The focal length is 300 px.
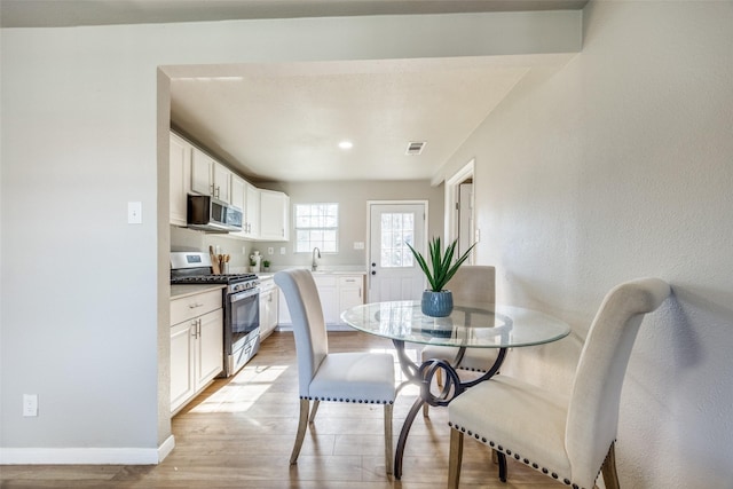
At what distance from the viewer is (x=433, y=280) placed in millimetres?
1622

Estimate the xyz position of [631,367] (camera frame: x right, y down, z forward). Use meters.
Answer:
(1.03, 0.48, 1.15)

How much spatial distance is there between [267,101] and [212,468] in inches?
90.0

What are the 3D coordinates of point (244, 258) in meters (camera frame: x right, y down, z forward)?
(-1.78, 0.20, 4.31)

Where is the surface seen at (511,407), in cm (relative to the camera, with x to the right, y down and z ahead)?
(55, 62, 113)

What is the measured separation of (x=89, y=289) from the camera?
1522 mm

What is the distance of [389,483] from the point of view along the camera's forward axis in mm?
1394

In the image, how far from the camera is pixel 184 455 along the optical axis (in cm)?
160

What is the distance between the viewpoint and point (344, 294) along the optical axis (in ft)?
13.8

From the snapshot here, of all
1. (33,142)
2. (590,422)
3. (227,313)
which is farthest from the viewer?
(227,313)

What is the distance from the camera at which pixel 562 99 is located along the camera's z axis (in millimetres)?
1544

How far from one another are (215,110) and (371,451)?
8.48 feet

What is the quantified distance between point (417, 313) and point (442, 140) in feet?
6.42

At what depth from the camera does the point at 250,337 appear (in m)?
2.92

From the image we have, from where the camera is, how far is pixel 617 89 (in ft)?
3.98

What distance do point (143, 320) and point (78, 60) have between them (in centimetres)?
138

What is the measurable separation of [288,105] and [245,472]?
231 centimetres

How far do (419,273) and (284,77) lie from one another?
3.40 m

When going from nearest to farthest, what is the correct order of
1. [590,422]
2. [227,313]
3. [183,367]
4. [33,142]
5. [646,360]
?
[590,422] → [646,360] → [33,142] → [183,367] → [227,313]

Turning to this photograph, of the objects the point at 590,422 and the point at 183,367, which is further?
the point at 183,367

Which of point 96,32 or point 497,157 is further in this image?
point 497,157

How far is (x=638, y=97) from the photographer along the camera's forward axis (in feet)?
3.67

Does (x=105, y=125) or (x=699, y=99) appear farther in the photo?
(x=105, y=125)
